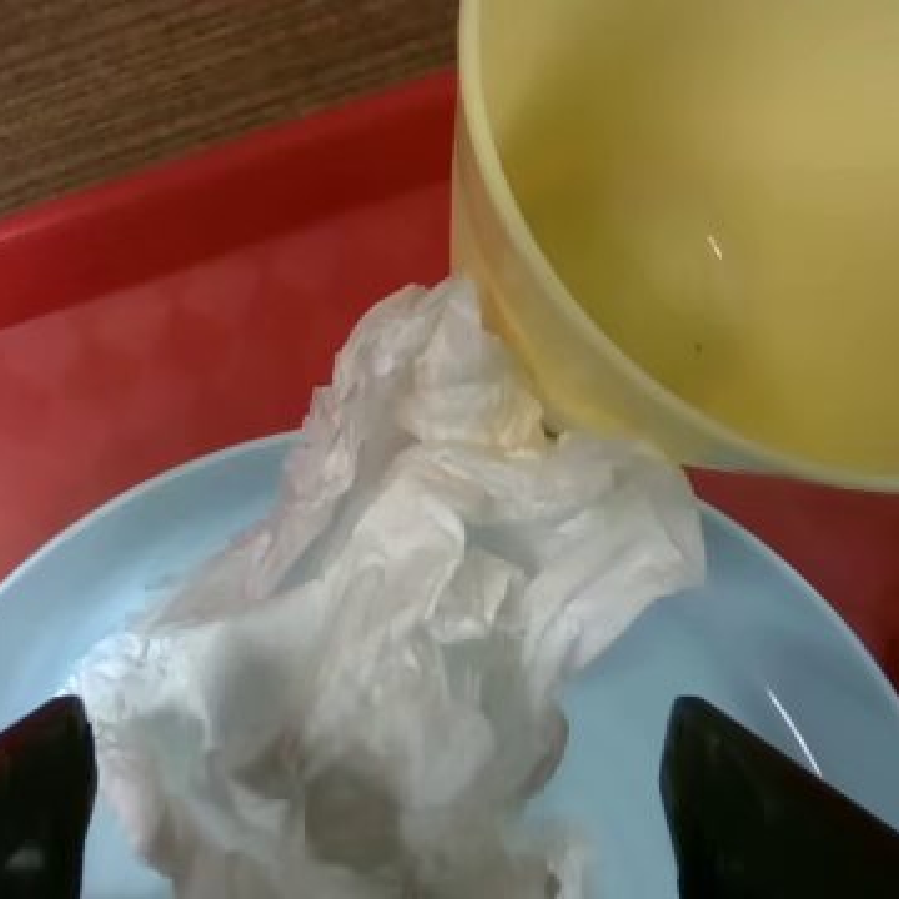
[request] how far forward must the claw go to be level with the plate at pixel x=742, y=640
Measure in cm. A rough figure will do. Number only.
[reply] 4
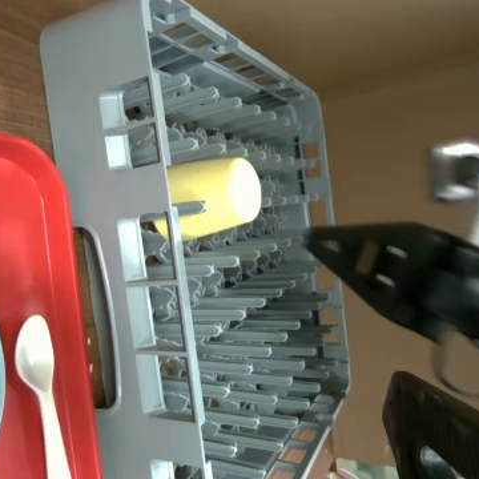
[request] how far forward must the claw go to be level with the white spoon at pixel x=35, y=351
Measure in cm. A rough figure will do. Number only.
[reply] 17
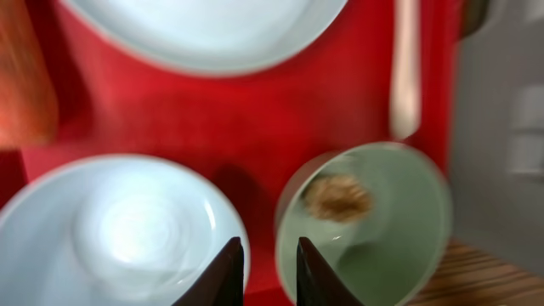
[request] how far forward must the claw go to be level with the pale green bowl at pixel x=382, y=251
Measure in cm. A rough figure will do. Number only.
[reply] 9
